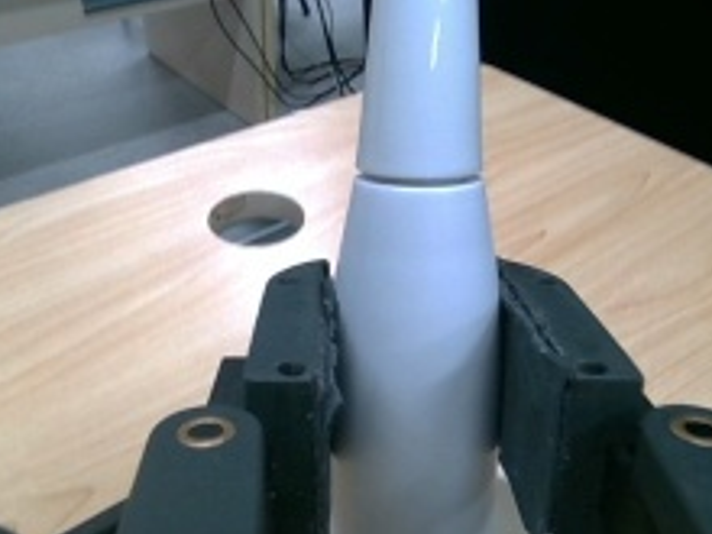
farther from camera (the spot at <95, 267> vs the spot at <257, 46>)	The spot at <257, 46>.
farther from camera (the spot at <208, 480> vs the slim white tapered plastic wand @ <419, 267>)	The slim white tapered plastic wand @ <419, 267>.
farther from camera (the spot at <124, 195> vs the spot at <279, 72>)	The spot at <279, 72>.
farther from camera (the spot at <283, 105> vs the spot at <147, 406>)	The spot at <283, 105>.
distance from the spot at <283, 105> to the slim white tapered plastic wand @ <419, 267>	1.697 m.
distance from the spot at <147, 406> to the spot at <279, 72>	1.498 m.
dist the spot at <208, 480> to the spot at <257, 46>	1.607 m.
